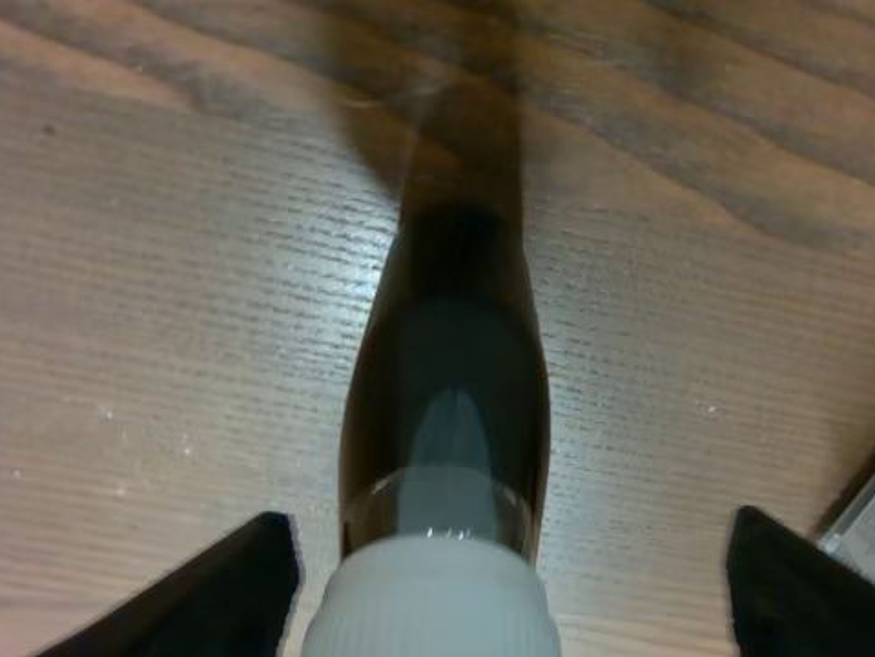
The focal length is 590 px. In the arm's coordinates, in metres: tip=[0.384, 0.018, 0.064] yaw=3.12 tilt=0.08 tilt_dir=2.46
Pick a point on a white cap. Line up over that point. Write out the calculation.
White cap: at (429, 595)
Spot straight below the gripper: (477, 321)
Error right in the picture ≈ -0.007 m
Error up in the picture ≈ 0.023 m (as if seen from straight overhead; perspective puts the point's pixel below the landing spot)
Picture right, in the arm's axes = (cos(yaw), sin(yaw)) = (cos(3.12), sin(3.12)) = (-1.000, 0.022)
Picture up, in the arm's axes = (-sin(yaw), cos(yaw)) = (-0.022, -1.000)
Move = error right × picture right + error up × picture up = -0.007 × (-1.000, 0.022) + 0.023 × (-0.022, -1.000) = (0.006, -0.023) m
New position = tip + move = (0.384, 0.018) + (0.006, -0.023) = (0.390, -0.005) m
Distance to move = √(0.006² + (-0.023)²) = 0.024 m
Already lined up (within 0.02 m)? 0.024 ≥ 0.02, so no
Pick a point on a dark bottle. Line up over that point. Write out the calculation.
Dark bottle: at (445, 427)
Spot straight below the gripper: (477, 321)
Error right in the picture ≈ -0.007 m
Error up in the picture ≈ 0.025 m (as if seen from straight overhead; perspective puts the point's pixel below the landing spot)
Picture right, in the arm's axes = (cos(yaw), sin(yaw)) = (cos(3.12), sin(3.12)) = (-1.000, 0.022)
Picture up, in the arm's axes = (-sin(yaw), cos(yaw)) = (-0.022, -1.000)
Move = error right × picture right + error up × picture up = -0.007 × (-1.000, 0.022) + 0.025 × (-0.022, -1.000) = (0.006, -0.025) m
New position = tip + move = (0.384, 0.018) + (0.006, -0.025) = (0.390, -0.007) m
Distance to move = √(0.006² + (-0.025)²) = 0.026 m
Already lined up (within 0.02 m)? 0.026 ≥ 0.02, so no
